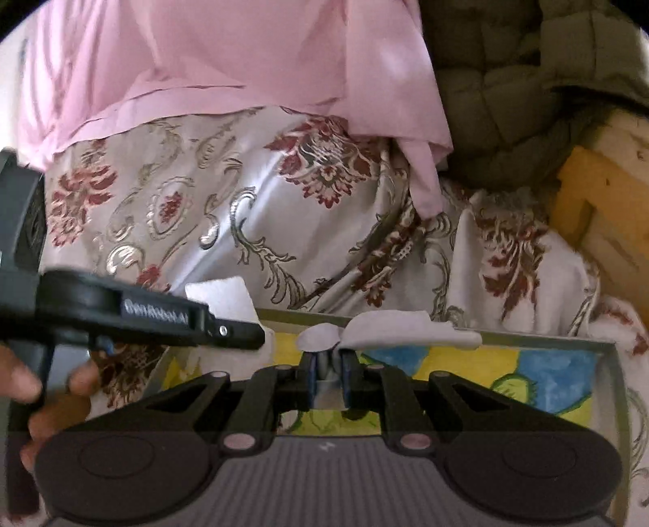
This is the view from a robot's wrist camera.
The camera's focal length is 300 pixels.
Of the pink sheet @ x=243, y=61 and the tray @ x=527, y=339, the one sitting further away is the pink sheet.
Looking through the camera, the spot at pixel x=402, y=53 is about 28.8 centimetres away.
The camera sees the spot at pixel x=144, y=149 at a depth of 33.2 centimetres.
Between the spot at pixel x=144, y=149 and the tray @ x=527, y=339, the distance is 48.0 centimetres.
The range from the camera to the spot at pixel x=116, y=264 is 27.6 centimetres.
The camera is separated from the spot at pixel x=139, y=122 by 34.3 centimetres.
